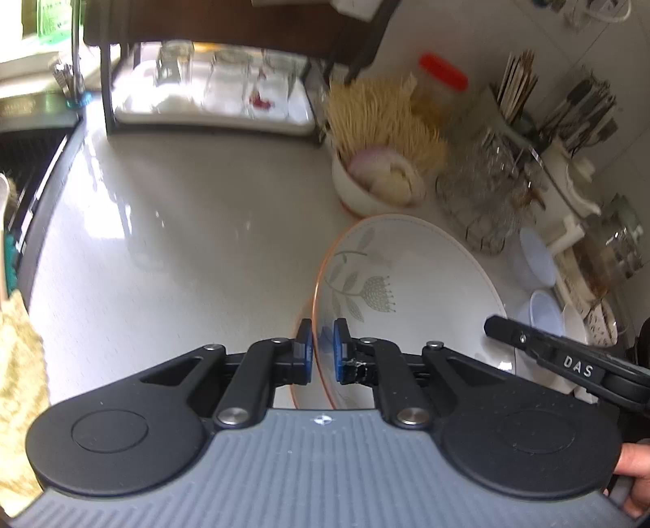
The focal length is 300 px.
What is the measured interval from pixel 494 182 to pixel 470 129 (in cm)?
17.7

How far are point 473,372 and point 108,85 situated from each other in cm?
38.4

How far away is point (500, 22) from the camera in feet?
1.155

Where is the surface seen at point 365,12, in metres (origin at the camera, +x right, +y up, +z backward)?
(0.043, 0.260, -0.247)

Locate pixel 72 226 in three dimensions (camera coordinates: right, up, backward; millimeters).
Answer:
(-245, 27, -219)

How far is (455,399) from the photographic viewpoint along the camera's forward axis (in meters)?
0.065

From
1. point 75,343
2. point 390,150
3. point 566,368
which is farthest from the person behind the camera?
point 390,150

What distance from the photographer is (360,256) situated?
0.200 meters

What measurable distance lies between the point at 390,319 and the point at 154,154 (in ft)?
0.987

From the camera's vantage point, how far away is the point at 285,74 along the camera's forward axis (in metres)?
0.352

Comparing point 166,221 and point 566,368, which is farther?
point 166,221

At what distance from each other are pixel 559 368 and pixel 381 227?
0.155 meters

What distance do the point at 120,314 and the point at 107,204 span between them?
117 millimetres

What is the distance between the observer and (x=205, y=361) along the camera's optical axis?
3.28 inches

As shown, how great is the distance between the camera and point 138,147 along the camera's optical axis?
0.290 meters

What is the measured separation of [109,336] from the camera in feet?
0.636

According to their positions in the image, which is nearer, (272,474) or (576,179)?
(272,474)

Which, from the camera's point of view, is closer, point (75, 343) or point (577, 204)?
point (75, 343)

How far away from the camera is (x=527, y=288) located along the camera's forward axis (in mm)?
456

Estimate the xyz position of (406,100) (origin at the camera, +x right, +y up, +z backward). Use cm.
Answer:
(10.0, 18.8, -32.7)

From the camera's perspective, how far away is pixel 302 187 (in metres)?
0.353

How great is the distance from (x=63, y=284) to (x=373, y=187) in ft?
1.016

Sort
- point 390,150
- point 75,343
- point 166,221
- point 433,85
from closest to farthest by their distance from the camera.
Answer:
1. point 75,343
2. point 166,221
3. point 390,150
4. point 433,85
